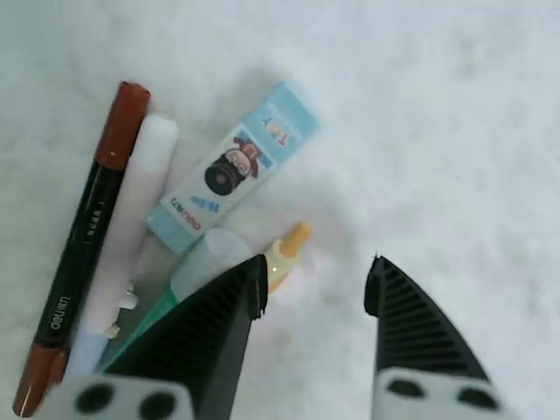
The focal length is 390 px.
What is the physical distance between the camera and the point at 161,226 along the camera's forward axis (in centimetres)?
14.5

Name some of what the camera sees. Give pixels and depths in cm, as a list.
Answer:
- white pen (127, 220): 14.2 cm
- yellow pencil (289, 249): 14.8 cm
- light-blue eraser (232, 167): 13.7 cm
- teal pen (188, 272): 14.7 cm
- red-capped black marker (88, 237): 14.4 cm

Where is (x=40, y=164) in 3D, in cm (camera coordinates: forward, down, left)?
(14.6, -1.7, 9.2)

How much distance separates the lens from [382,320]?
0.324ft

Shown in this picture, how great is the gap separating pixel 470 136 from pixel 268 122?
0.068 m

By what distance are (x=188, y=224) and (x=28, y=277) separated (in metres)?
0.077

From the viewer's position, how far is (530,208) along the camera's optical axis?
14.0 cm

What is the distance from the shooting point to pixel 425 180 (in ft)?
0.458

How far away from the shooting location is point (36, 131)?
0.468 ft

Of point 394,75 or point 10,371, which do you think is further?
point 10,371

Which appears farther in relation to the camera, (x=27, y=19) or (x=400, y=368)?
(x=27, y=19)

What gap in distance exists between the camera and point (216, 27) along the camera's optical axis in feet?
0.419

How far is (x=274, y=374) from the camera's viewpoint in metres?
0.170

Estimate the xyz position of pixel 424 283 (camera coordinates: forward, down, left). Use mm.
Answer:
(152, 28, -52)

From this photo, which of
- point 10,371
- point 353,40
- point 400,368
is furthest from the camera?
point 10,371

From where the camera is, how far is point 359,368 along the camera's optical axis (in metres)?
0.167

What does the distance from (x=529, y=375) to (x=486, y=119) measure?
0.108 m
